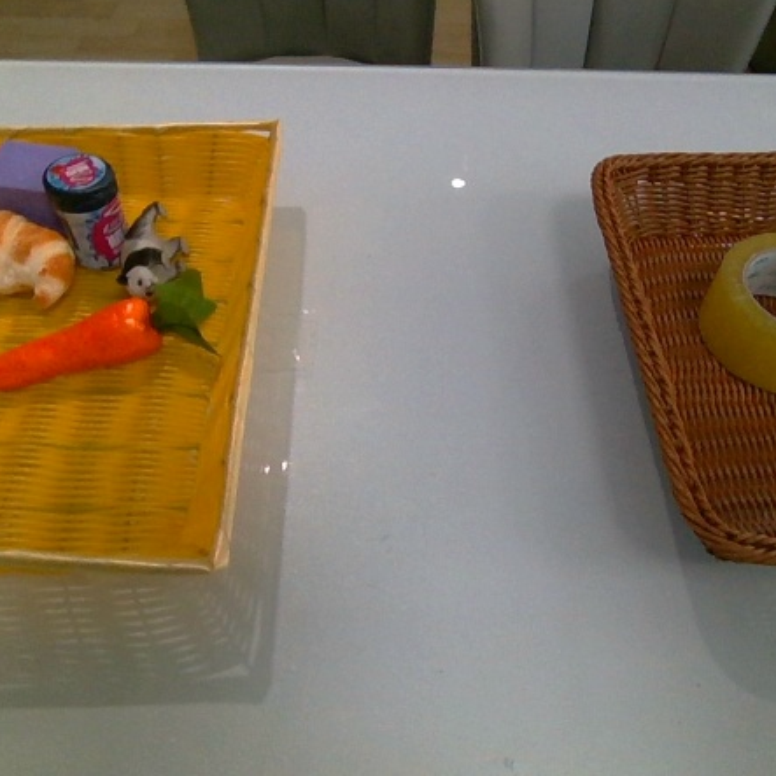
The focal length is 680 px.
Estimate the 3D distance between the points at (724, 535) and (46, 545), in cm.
39.2
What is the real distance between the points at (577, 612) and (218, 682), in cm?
20.7
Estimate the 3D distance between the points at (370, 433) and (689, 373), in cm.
23.2
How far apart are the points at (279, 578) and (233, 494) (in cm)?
7.8
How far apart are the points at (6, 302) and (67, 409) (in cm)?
10.9
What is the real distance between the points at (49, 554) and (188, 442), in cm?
10.2
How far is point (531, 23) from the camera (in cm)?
107.3
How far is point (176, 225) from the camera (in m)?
0.573
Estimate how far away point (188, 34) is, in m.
1.318
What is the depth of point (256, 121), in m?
0.593
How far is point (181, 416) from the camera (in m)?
0.488
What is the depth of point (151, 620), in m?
0.387
